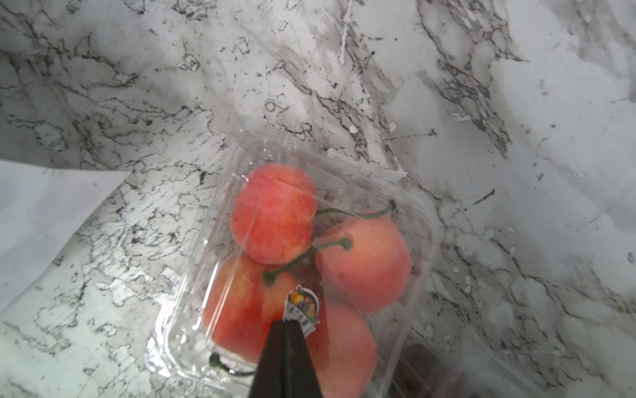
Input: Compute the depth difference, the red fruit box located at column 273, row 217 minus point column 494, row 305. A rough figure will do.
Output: -8 cm
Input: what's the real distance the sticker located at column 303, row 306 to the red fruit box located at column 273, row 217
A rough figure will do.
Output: 4 cm
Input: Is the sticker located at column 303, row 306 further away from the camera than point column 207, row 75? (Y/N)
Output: N
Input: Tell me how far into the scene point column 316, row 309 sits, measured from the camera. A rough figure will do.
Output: 12 cm
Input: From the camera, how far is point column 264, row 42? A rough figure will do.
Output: 14 cm
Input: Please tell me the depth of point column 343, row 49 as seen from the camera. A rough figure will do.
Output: 15 cm
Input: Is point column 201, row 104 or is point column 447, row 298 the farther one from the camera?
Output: point column 447, row 298
